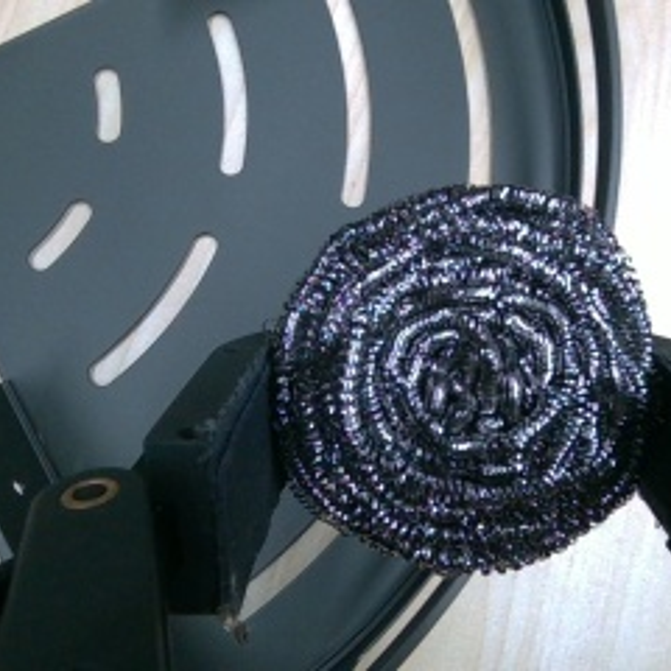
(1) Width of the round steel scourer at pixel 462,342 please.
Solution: I'd estimate 4.5cm.
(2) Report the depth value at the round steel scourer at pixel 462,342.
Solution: Looks like 6.9cm.
